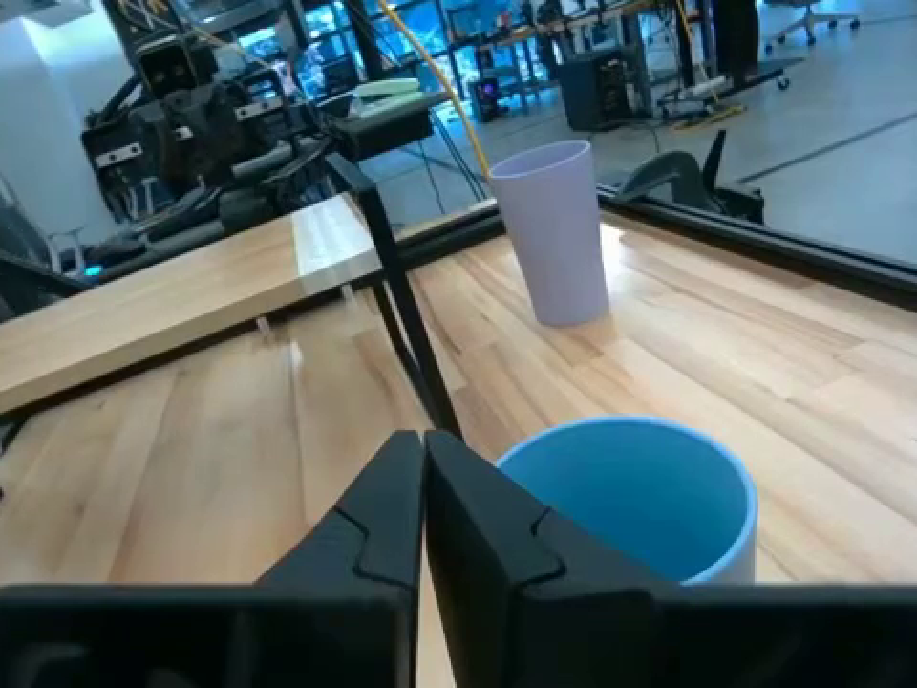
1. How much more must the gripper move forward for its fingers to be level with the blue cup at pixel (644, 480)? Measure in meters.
Approximately 0.087m
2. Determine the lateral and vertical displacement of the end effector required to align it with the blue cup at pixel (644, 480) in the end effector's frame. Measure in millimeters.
Right: 84mm, down: 62mm
